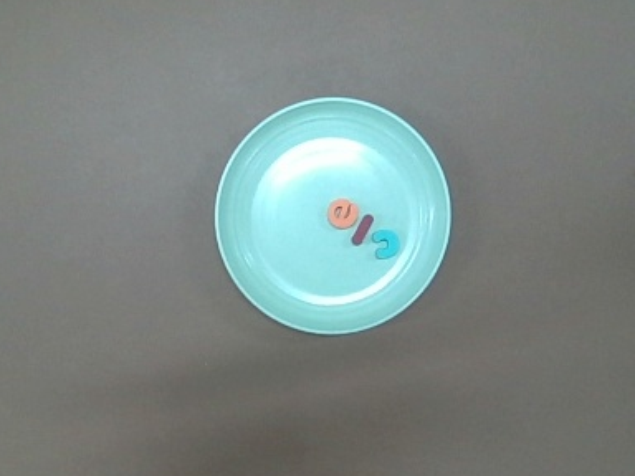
Query: How much distance separates the camera from point 445,319? Use a full sentence.
Result: Measured from the camera, point 445,319 is 578 mm away.
Query: Quick one: depth of point 531,318? Use a full sentence.
Result: Point 531,318 lies at roughly 583 mm from the camera.
Query: Checking: how far is point 240,75 from my camera right now? Use a full sentence.
Result: Measured from the camera, point 240,75 is 556 mm away.
Query: How far from the camera would you say point 372,204 is? Use a full sentence.
Result: Measured from the camera, point 372,204 is 563 mm away.
Query: How far from the camera would you say point 417,166 is? Use a full sentence.
Result: Seen from the camera, point 417,166 lies at a depth of 554 mm.
Query: I'd like the distance from the camera to point 262,159. Use a full sentence.
Result: The scene depth at point 262,159 is 551 mm.
Query: Please tell me the depth of point 45,116 as seen from the camera. Use a full sentence.
Result: From where the picture was taken, point 45,116 is about 546 mm away.
